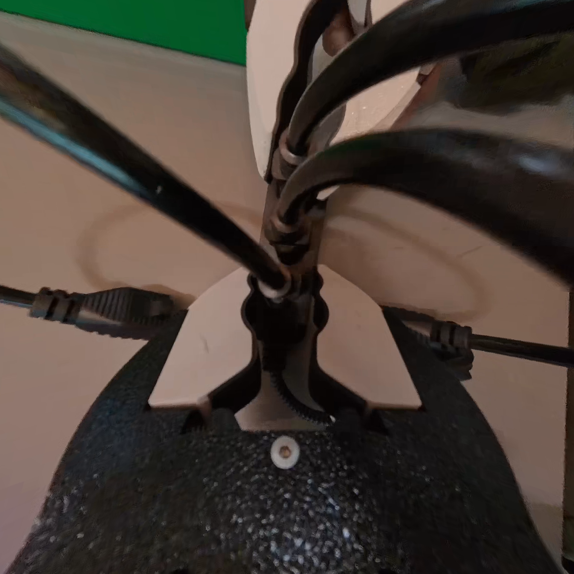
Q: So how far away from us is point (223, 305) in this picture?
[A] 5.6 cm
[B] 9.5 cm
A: [B]
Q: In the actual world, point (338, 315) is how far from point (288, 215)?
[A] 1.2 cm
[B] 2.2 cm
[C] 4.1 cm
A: [C]
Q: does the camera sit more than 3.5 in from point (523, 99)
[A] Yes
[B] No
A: [A]
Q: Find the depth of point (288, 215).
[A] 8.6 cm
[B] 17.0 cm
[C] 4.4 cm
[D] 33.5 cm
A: [A]
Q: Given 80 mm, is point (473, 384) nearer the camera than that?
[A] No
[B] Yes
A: [A]
